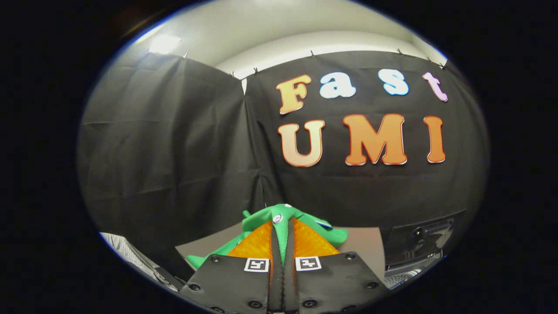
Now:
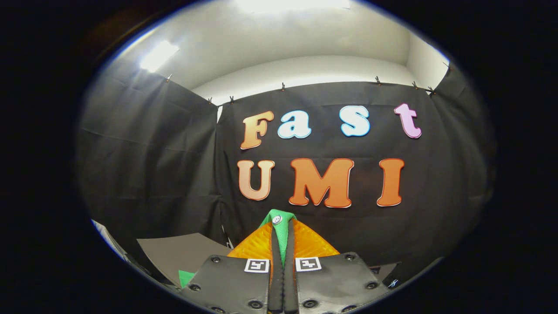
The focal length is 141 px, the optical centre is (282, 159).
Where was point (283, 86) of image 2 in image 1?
[312, 54]
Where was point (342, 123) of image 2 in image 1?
[383, 83]
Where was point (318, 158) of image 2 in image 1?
[370, 114]
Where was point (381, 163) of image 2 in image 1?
[425, 119]
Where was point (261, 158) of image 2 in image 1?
[308, 119]
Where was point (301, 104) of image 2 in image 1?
[337, 68]
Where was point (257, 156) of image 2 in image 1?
[302, 118]
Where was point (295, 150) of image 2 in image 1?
[343, 108]
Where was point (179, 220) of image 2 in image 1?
[217, 205]
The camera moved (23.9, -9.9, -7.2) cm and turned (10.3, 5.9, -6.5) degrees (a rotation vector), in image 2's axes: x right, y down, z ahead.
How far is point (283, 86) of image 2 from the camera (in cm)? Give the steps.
In image 1: (312, 54)
Lens distortion: too large to triangulate
Estimated depth ≈ 106.0 cm
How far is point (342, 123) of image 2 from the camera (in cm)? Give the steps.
In image 1: (383, 83)
Lens distortion: too large to triangulate
Estimated depth ≈ 80.6 cm
